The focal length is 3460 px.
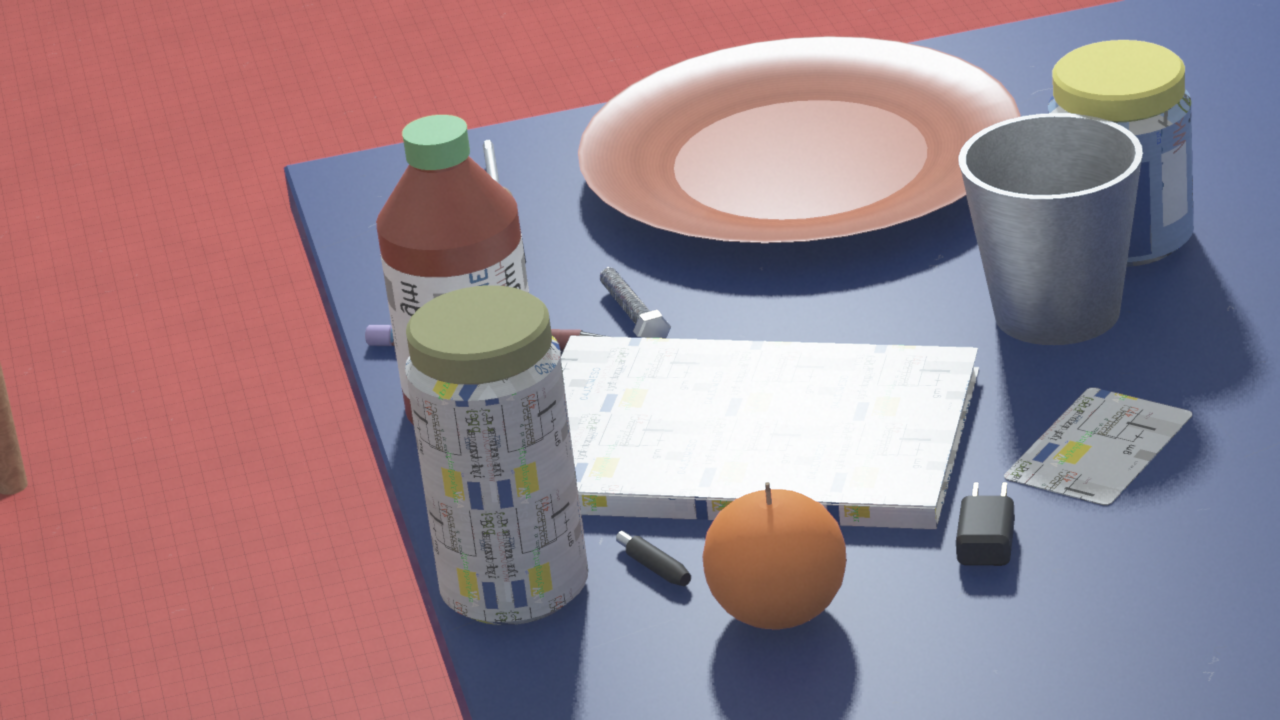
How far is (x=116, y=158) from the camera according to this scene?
3766 millimetres

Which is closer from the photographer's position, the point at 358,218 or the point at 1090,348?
the point at 1090,348

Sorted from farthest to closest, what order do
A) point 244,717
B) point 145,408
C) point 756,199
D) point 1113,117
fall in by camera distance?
point 145,408, point 244,717, point 756,199, point 1113,117

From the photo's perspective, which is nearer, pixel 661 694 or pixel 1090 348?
pixel 661 694

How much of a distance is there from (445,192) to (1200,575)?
0.386 metres

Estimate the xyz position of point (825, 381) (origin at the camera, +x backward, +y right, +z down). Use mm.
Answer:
(-1632, 87, 10)

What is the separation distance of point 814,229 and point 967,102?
0.510 feet

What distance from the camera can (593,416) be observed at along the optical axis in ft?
5.332

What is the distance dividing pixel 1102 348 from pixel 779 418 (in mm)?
167

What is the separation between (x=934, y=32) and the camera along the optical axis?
12.579 feet

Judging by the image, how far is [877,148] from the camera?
184.7cm

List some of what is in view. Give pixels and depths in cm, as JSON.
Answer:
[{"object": "card", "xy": [1098, 446], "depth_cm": 158.0}, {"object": "plate", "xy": [792, 138], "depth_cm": 186.6}]

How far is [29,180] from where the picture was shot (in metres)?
3.741

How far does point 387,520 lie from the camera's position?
308.8 centimetres

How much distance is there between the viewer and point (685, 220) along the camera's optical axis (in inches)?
70.00

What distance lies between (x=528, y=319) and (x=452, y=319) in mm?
33

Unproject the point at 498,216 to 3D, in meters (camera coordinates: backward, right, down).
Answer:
(-1.602, -0.065, -0.066)

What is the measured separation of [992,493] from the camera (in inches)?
61.31
